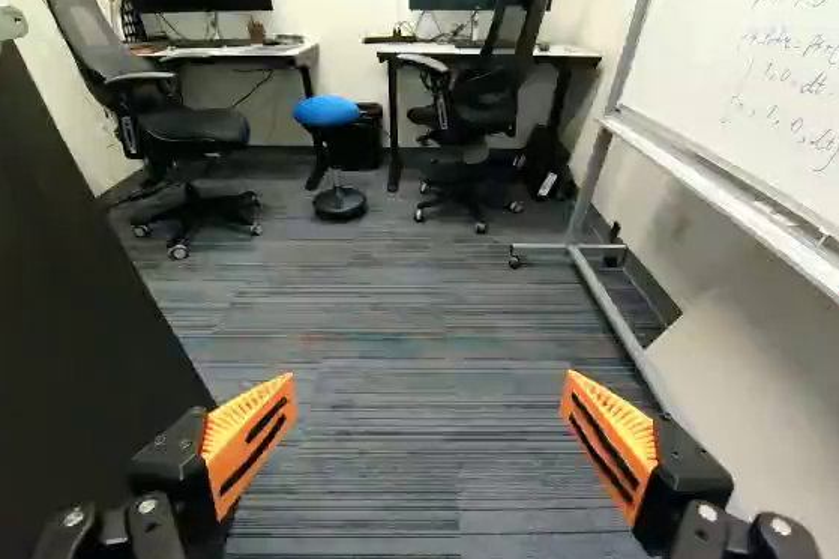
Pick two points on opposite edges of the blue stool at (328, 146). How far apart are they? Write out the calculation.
Actual span ≈ 61.5 cm
Opposite edges: (325, 95), (334, 219)
Apparent span = √((334 - 325)² + (219 - 95)²) = 124 px
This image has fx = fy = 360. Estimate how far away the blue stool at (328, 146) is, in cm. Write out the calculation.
Depth = focal length · actual span / apparent span = 360 · 61.5 / 124 = 178.5 cm
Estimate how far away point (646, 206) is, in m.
1.576
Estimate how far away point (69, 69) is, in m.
1.900
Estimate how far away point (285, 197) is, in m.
2.303
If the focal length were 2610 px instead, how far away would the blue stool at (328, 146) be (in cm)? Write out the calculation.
Depth = focal length · actual span / apparent span = 2610 · 61.5 / 124 = 1294.5 cm
